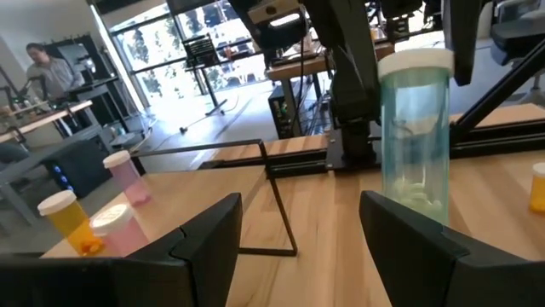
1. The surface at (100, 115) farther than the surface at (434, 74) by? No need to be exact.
roughly 364 centimeters
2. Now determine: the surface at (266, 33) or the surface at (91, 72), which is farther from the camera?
the surface at (91, 72)
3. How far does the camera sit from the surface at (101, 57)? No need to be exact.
roughly 390 centimeters
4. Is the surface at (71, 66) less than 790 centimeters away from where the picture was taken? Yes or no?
yes
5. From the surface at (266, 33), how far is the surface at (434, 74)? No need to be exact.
roughly 12 centimeters
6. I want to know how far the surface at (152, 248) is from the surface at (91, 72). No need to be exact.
roughly 461 centimeters
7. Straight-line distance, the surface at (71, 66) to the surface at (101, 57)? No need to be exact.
roughly 53 centimeters
